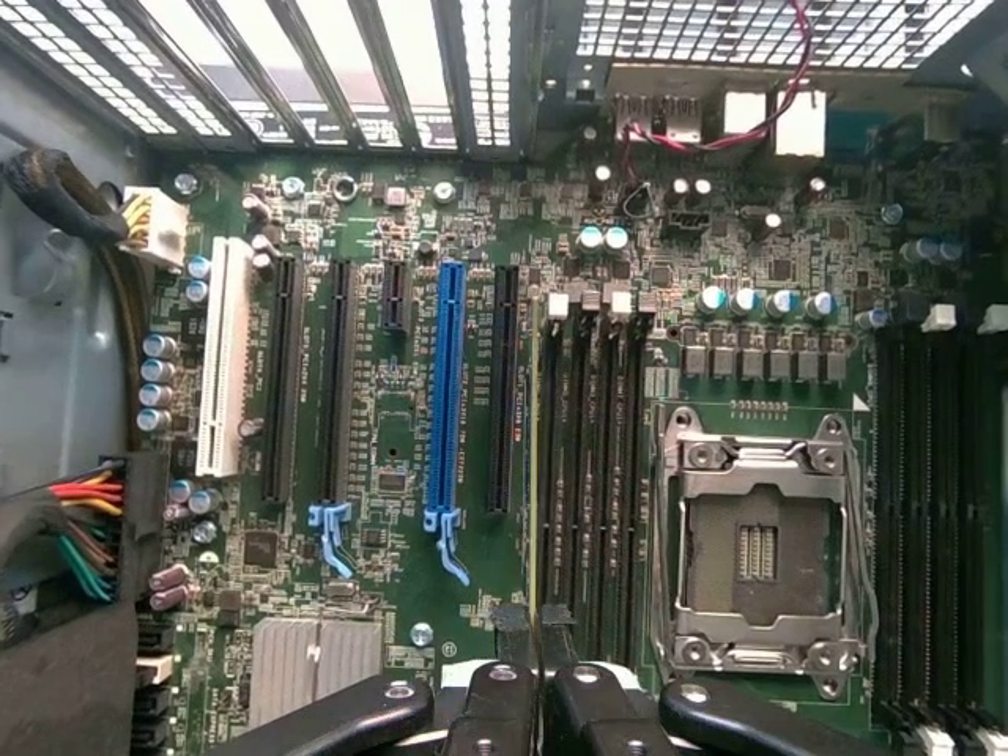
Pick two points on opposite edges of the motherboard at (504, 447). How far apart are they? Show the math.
Real size ≈ 29.6 cm
Opposite edges: (171, 457), (967, 435)
Apparent size = √((967 − 171)² + (457 − 435)²) = 796 px
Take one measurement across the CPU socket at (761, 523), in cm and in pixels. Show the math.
Real size ≈ 8.4 cm
Opposite edges: (759, 437), (767, 673)
Apparent size = √((767 − 759)² + (673 − 437)²) = 236 px
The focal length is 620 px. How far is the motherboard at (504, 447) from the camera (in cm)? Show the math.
Distance from the camera = focal length × real size / apparent size = 620 × 29.6 / 796 = 23.1 cm
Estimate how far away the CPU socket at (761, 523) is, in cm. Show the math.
Distance from the camera = focal length × real size / apparent size = 620 × 8.4 / 236 = 22.1 cm
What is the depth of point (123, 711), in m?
0.197
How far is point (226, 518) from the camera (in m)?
0.230
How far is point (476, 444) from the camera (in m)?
0.231
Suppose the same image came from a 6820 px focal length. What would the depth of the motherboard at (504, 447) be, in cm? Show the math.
Distance from the camera = focal length × real size / apparent size = 6820 × 29.6 / 796 = 253.6 cm
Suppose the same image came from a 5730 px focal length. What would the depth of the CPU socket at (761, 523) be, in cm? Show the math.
Distance from the camera = focal length × real size / apparent size = 5730 × 8.4 / 236 = 203.9 cm
